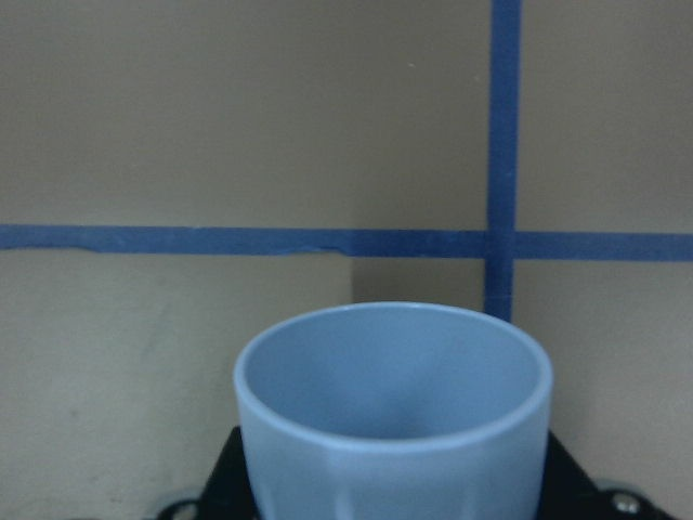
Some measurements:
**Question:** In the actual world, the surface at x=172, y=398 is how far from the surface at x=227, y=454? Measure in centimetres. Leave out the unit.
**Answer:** 6.9

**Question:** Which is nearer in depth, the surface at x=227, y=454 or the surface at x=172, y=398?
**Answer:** surface at x=227, y=454

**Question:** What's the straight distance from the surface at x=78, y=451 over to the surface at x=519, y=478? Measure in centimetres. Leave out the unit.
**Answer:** 16.7

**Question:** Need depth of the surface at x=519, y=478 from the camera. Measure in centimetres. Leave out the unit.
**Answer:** 11.0

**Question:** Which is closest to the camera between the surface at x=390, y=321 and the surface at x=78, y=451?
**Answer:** surface at x=390, y=321

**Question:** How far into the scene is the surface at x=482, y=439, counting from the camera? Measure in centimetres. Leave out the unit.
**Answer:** 10.2

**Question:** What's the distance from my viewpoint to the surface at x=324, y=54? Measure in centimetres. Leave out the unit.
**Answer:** 17.1

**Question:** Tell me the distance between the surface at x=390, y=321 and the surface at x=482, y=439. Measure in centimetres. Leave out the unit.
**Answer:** 5.9

